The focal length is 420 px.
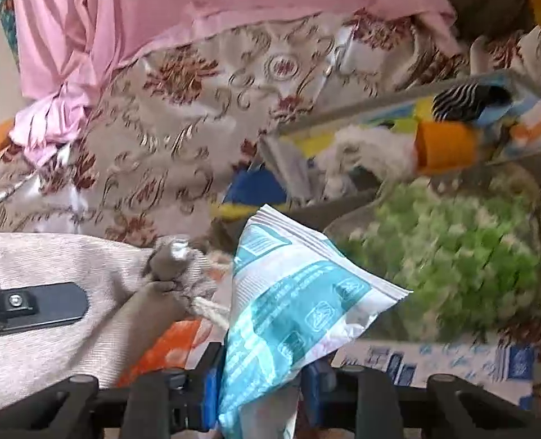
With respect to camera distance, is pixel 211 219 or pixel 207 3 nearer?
pixel 211 219

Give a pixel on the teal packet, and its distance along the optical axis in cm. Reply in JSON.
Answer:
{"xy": [291, 311], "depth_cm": 11.6}

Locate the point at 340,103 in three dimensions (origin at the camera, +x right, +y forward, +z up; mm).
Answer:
(103, 595, 171)

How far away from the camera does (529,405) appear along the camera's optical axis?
14.9 cm

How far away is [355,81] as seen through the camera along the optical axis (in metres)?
0.61

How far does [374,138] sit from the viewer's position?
1.112 ft

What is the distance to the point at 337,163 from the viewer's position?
357mm

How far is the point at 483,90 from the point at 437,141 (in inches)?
2.49

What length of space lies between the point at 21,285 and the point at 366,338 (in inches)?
7.36

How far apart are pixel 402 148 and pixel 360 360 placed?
18.8 cm

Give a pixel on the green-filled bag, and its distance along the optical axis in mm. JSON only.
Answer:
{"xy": [448, 249], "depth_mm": 233}

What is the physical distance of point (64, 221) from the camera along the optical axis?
50.2cm

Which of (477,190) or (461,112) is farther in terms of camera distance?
(461,112)

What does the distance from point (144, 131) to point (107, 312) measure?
1.670 feet

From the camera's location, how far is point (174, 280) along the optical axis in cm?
19.9

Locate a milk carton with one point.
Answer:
(454,365)

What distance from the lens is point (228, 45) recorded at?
735mm

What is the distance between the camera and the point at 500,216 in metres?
0.24

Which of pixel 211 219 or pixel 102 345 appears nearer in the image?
pixel 102 345

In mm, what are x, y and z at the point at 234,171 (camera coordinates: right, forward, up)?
(-48, 561, 65)
